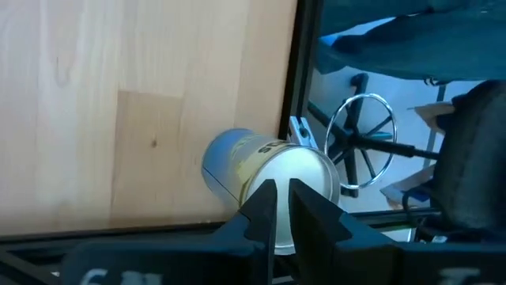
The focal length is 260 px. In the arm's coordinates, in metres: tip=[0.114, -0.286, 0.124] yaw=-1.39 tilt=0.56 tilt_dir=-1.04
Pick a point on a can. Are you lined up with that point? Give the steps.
Can: pixel (248, 157)
Spot straight below the gripper: (191, 146)
Gap right in the picture ≈ 0.014 m
Gap up in the picture ≈ 0.003 m
Picture right, in the arm's axes = (cos(yaw), sin(yaw)) = (cos(-1.39), sin(-1.39)) = (0.180, -0.984)
Picture up, in the arm's axes = (-sin(yaw), cos(yaw)) = (0.984, 0.180)
Move = gap right × picture right + gap up × picture up = 0.014 × (0.180, -0.984) + 0.003 × (0.984, 0.180) = (0.005, -0.013) m
Goal = tip + move = (0.114, -0.286) + (0.005, -0.013) = (0.119, -0.299) m
Length of the move = √(0.005² + (-0.013)²) = 0.014 m
Lined up (within 0.02 m)? 0.014 < 0.02, so yes
